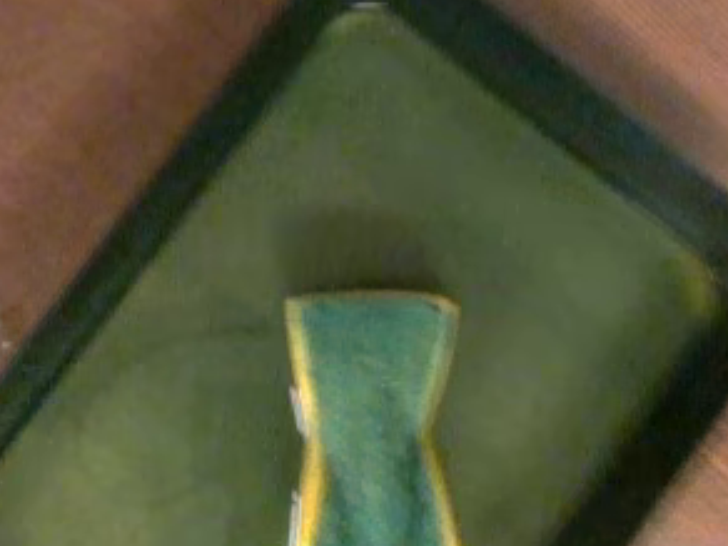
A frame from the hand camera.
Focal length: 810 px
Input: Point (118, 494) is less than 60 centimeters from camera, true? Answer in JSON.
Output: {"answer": true}
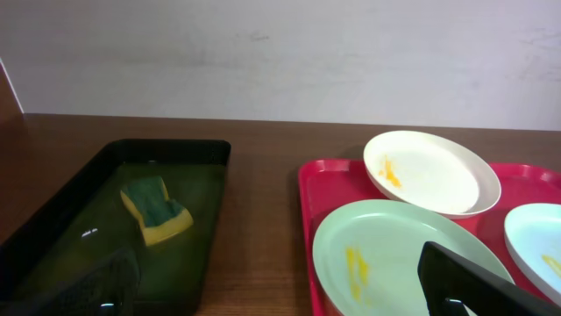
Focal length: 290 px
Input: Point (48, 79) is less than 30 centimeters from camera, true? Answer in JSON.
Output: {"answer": false}
